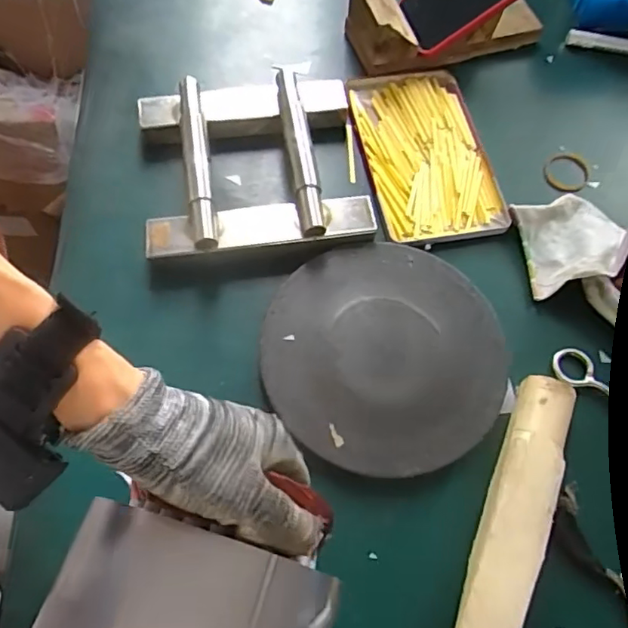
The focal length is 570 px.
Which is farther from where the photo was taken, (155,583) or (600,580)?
(600,580)

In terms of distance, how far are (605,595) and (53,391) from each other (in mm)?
385

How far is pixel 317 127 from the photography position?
0.561 meters

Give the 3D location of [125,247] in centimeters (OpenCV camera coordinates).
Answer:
(-16.3, -5.8, 49.4)

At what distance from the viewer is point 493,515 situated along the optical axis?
38.7 cm

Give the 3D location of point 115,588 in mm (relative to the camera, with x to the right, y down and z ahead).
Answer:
(-92, 127, 266)

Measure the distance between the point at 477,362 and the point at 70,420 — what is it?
1.007 ft

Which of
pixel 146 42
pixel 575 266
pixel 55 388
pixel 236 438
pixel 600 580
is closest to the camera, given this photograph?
pixel 55 388

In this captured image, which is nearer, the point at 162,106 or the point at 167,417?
the point at 167,417

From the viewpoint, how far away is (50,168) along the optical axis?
37.36 inches

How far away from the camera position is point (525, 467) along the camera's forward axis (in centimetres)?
40.6

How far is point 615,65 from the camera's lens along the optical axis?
0.631 m

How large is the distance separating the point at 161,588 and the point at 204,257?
0.289 m

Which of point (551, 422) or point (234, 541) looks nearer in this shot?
point (234, 541)

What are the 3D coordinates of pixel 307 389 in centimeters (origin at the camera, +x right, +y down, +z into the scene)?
(-0.5, 5.9, 44.3)

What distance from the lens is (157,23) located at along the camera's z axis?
61.8 centimetres

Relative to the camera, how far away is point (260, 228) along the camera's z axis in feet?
1.604

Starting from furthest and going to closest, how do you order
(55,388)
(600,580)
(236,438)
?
(600,580) > (236,438) > (55,388)

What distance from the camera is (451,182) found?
0.540 metres

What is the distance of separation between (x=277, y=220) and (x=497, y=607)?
1.078 ft

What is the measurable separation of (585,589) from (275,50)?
22.40 inches

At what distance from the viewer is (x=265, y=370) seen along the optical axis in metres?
0.449

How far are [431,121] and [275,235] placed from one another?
0.690 ft
